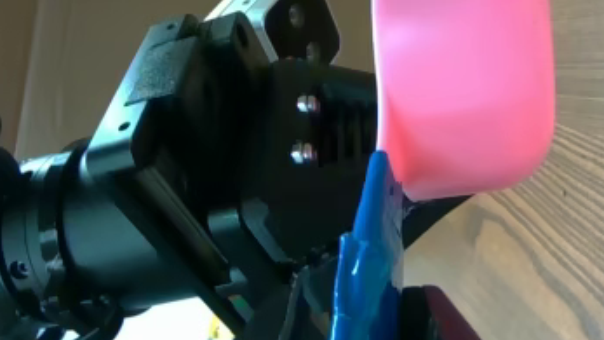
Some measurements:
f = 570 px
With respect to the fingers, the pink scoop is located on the right.
